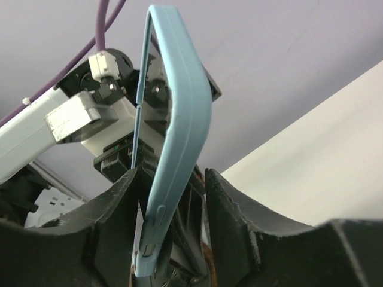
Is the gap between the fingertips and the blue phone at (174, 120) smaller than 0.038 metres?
no
